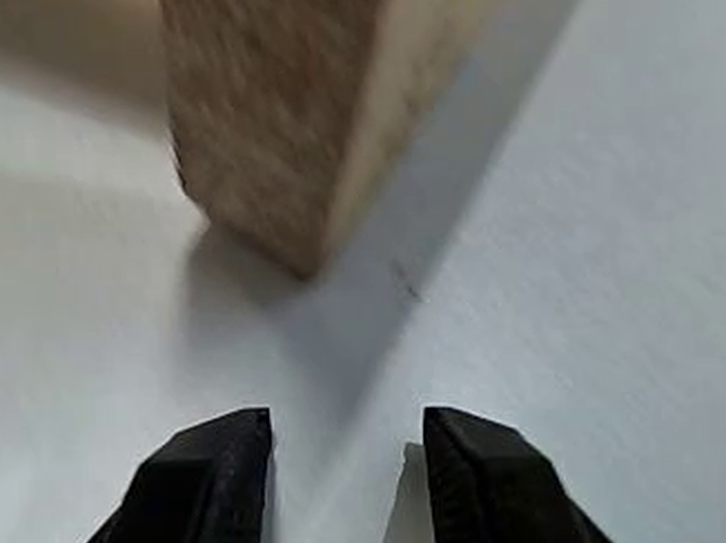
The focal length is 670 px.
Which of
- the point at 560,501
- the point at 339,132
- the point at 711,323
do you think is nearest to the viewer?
the point at 560,501

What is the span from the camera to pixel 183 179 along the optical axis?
0.375 feet

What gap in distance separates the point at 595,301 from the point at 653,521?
0.127 feet

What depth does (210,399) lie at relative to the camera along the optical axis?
10.3cm

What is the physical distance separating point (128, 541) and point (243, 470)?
0.017 m

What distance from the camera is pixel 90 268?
113 mm

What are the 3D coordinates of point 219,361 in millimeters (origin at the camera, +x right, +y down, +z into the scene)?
(-23, 14, 106)

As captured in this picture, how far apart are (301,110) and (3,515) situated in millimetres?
70

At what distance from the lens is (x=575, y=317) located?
118mm

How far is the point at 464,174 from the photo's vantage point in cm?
13.3

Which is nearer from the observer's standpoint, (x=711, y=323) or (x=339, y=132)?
(x=339, y=132)

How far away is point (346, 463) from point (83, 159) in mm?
74

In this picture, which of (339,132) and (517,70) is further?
(517,70)

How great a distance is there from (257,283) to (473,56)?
0.071m

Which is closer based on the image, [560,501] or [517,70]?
[560,501]

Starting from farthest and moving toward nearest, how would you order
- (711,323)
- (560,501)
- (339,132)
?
(711,323) → (339,132) → (560,501)

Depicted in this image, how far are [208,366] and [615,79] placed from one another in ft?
0.345

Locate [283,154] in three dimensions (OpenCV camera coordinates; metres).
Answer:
(-0.011, -0.016, 0.098)

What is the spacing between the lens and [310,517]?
94 mm

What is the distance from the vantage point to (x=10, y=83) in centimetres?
13.2

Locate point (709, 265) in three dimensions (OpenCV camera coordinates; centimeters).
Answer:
(6.2, 0.0, 12.7)

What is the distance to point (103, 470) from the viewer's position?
94mm

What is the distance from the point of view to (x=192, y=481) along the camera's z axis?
2.74 inches
